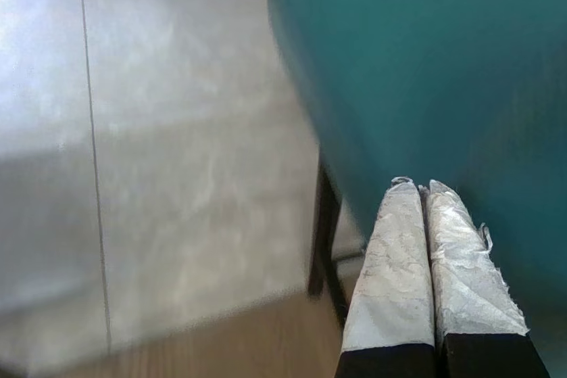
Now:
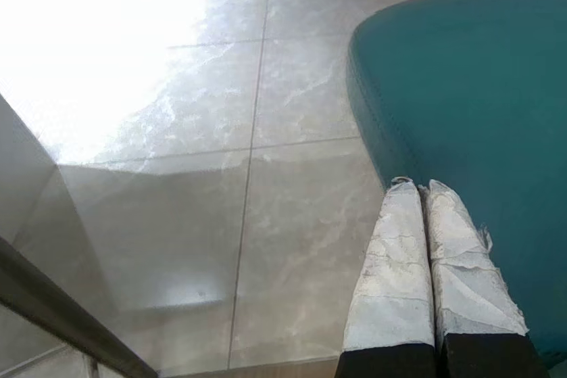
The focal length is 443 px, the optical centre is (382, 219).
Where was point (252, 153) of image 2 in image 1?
[94, 126]
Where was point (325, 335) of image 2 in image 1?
[211, 297]
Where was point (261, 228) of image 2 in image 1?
[120, 204]
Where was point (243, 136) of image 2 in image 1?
[79, 108]
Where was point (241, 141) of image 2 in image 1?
[78, 114]
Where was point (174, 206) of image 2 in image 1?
[6, 194]
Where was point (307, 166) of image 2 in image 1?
[162, 133]
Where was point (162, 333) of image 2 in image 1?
[22, 329]
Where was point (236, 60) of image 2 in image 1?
[52, 22]
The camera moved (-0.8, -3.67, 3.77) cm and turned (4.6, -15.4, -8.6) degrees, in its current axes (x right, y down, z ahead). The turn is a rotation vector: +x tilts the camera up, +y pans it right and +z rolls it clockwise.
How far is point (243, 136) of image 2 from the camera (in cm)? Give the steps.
Same point in image 1: (79, 108)
Lens distortion: small
With the camera's turn undone = (79, 108) rotated by (-4.6, 15.4, 8.6) degrees = (247, 127)
Parallax in y = 127 − 136 = -9 px, too small to triangulate
Depth ≈ 117.2 cm
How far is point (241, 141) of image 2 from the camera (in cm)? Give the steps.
Same point in image 1: (78, 114)
Lens distortion: small
With the camera's turn undone = (78, 114) rotated by (-4.6, 15.4, 8.6) degrees = (245, 132)
Parallax in y = 132 − 141 = -9 px, too small to triangulate
Depth ≈ 115.9 cm
